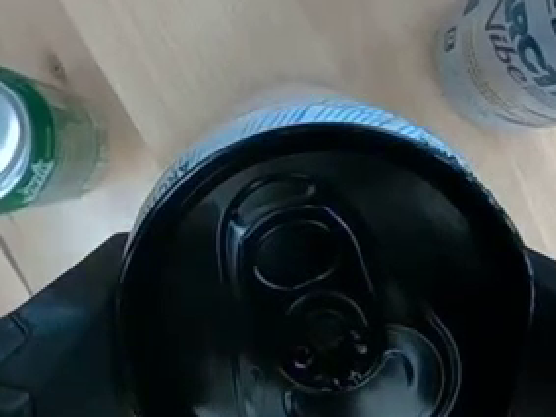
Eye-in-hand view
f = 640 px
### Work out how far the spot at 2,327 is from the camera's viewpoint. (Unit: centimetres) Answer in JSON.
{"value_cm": 7.3}

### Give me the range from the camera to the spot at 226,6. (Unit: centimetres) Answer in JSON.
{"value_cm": 23.8}

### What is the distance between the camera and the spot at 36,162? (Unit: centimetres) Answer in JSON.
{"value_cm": 26.8}

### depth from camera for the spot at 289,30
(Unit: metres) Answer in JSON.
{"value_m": 0.239}

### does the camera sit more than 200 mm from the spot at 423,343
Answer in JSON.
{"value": false}

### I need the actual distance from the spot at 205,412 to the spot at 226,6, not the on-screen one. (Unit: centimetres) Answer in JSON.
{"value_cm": 18.4}

